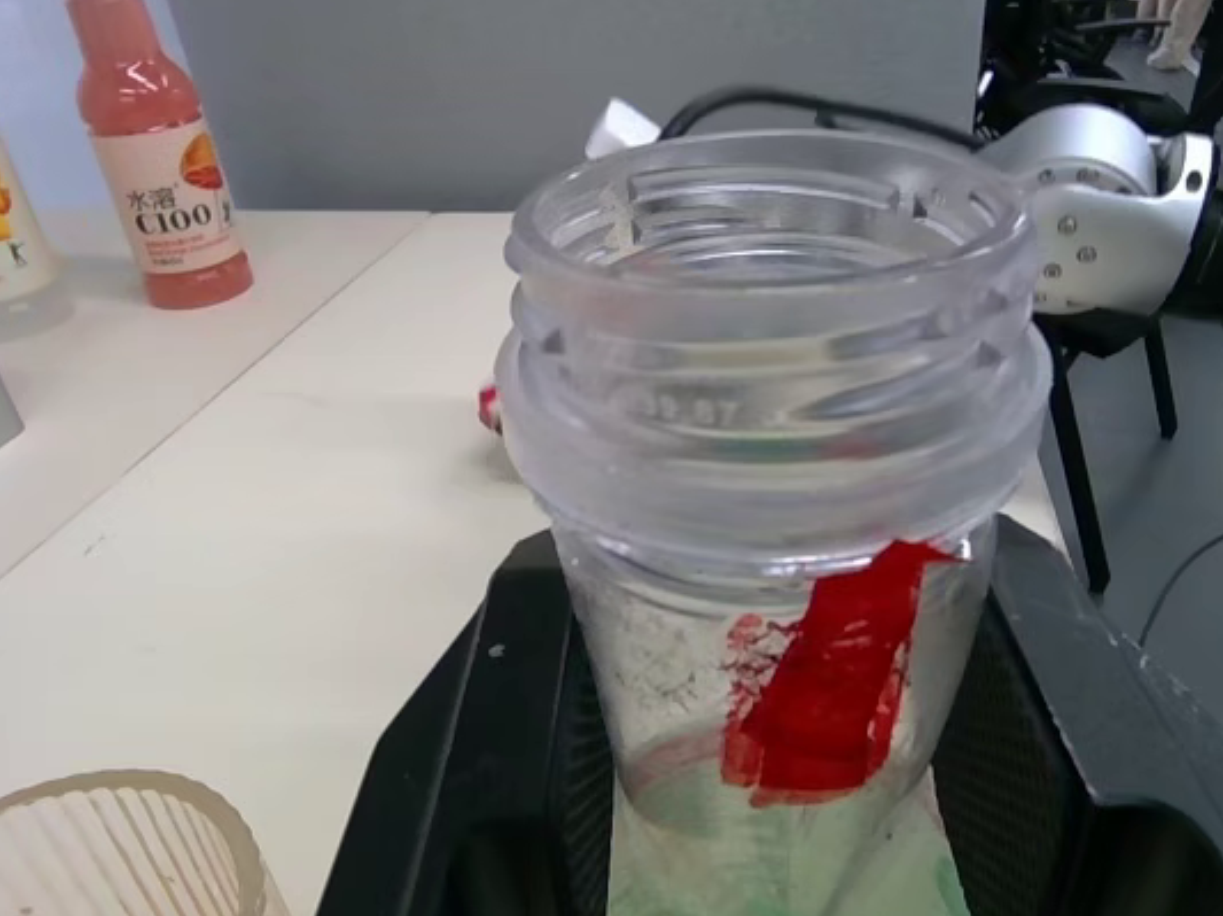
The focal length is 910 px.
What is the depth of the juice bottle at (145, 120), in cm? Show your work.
True span ~ 6.1 cm
Edges: (93, 141), (198, 101)
Span in the image = sqrt((198 - 93)**2 + (141 - 101)**2) = 112 px
Depth = focal length * true span / span in the image = 910 * 6.1 / 112 = 49.6 cm
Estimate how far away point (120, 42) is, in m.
0.501
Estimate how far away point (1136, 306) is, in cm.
28.4
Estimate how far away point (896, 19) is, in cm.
59.9
